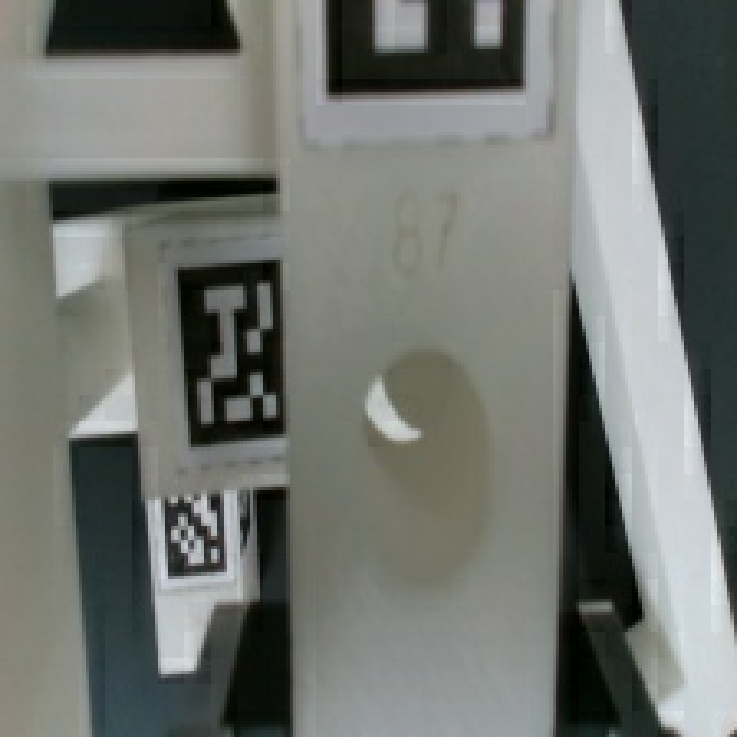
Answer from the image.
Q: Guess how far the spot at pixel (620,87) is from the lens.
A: 0.165 meters.
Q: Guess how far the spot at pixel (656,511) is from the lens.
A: 0.181 meters.
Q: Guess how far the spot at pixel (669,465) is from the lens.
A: 0.180 meters.
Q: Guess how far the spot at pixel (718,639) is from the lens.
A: 0.187 meters.
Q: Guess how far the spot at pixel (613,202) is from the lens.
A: 0.169 meters.
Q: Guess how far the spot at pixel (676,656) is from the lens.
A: 0.193 meters.
